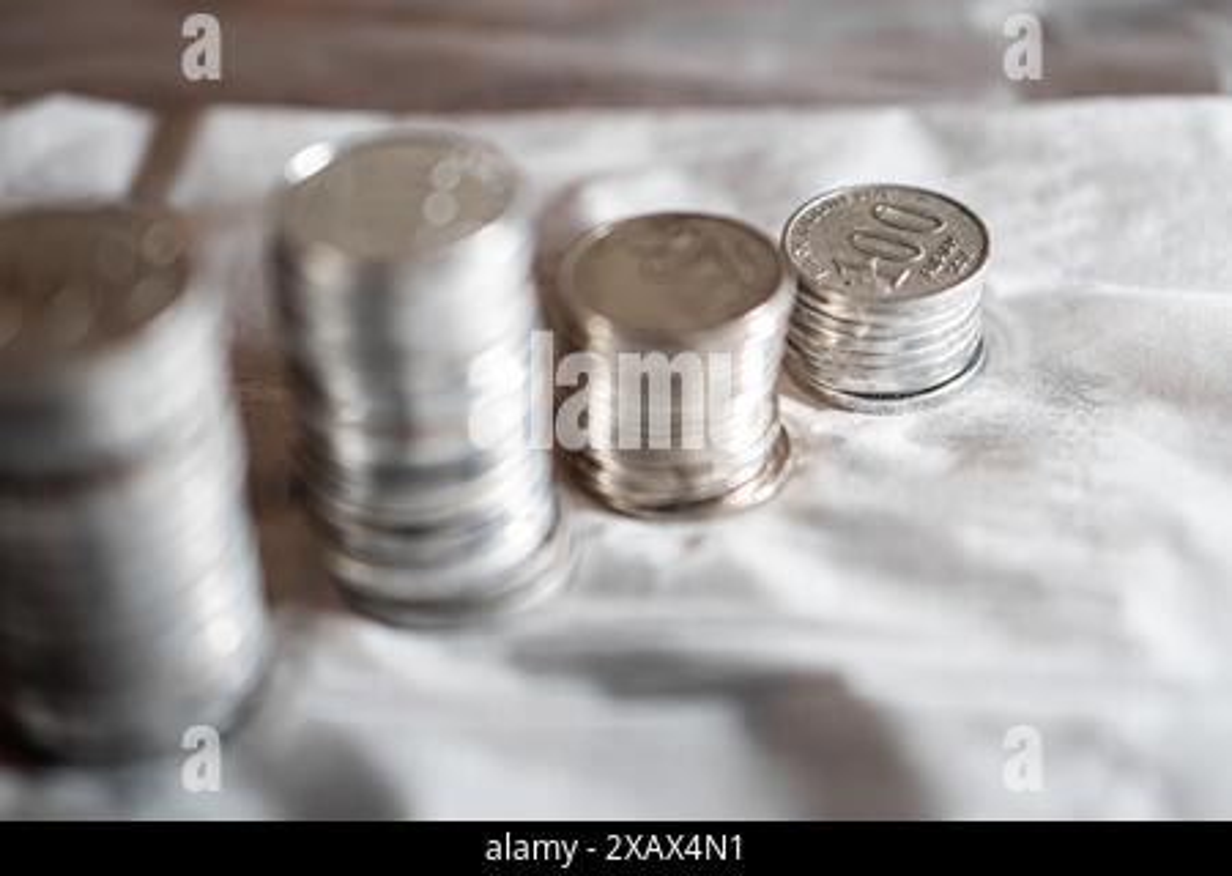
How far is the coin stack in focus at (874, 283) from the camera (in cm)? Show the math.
Edge pixels: (882, 183), (882, 410)
Real size: about 2.5 cm
Size in the image = 410 - 183 = 227 px
Focal length: about 2880 px
Distance = focal length * real size / size in the image = 2880 * 2.5 / 227 = 31.7 cm
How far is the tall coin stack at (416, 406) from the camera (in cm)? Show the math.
Edge pixels: (391, 130), (453, 620)
Real size: about 4.7 cm
Size in the image = sqrt((453 - 391)^2 + (620 - 130)^2) = 494 px
Distance = focal length * real size / size in the image = 2880 * 4.7 / 494 = 27.4 cm
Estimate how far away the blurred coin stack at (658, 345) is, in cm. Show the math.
Edge pixels: (667, 211), (667, 515)
Real size: about 3.1 cm
Size in the image = 515 - 211 = 304 px
Distance = focal length * real size / size in the image = 2880 * 3.1 / 304 = 29.4 cm
